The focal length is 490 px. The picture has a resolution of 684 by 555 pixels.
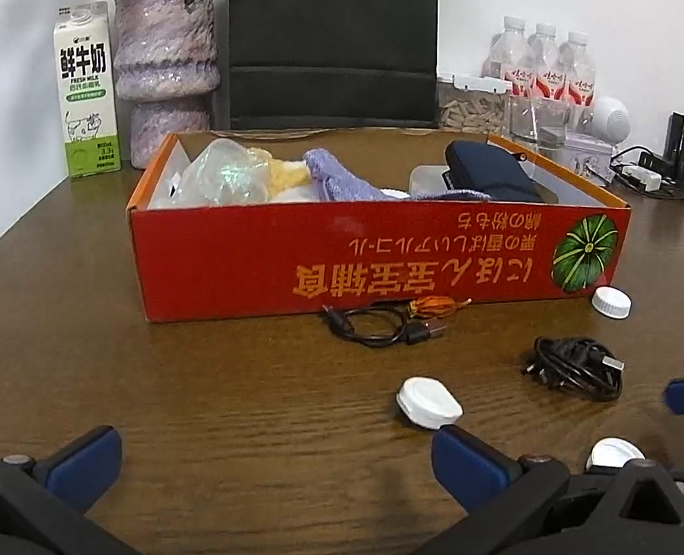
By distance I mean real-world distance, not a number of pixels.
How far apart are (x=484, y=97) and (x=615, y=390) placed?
1.592 ft

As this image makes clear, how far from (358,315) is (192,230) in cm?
11.1

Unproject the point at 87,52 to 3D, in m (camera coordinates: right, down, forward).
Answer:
(-0.312, -0.295, 0.513)

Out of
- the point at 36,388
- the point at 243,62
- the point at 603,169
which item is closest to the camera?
the point at 36,388

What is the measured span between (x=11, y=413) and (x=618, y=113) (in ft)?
2.866

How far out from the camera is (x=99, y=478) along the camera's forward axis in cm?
11.4

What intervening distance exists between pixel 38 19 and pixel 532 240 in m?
0.721

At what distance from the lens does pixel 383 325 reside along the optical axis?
0.941 feet

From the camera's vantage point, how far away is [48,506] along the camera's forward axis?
2.61 inches

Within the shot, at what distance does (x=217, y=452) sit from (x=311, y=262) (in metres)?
0.121

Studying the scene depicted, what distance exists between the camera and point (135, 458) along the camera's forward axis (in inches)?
7.24

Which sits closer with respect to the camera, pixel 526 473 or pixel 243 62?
pixel 526 473

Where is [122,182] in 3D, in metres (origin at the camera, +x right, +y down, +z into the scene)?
(-0.265, -0.120, 0.546)

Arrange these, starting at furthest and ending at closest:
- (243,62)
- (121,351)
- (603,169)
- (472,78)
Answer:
(603,169)
(472,78)
(243,62)
(121,351)

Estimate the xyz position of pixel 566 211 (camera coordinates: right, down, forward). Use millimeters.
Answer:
(147, -44, 292)

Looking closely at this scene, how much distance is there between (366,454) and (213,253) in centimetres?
13.4

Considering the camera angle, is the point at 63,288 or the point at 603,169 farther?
the point at 603,169

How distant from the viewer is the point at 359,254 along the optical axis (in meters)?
0.277

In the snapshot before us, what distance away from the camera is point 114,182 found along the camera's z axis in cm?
54.5

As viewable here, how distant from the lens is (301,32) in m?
0.543

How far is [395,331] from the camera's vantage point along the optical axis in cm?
28.2

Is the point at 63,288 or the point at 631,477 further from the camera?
the point at 63,288

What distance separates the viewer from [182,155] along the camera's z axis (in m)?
0.424
